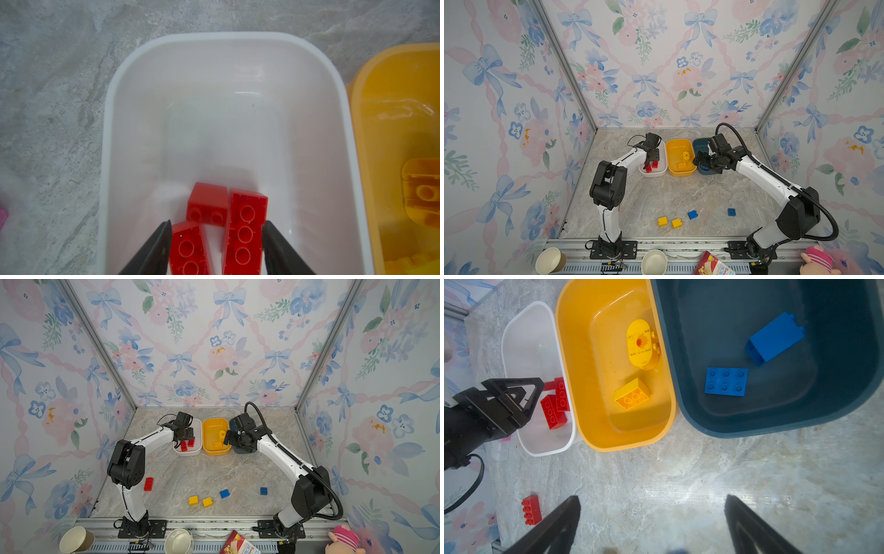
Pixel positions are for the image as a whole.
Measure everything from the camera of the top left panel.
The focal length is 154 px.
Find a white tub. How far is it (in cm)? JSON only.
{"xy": [238, 38], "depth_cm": 11.0}
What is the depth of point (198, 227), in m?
0.132
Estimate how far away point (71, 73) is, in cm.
17.4
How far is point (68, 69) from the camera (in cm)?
17.4
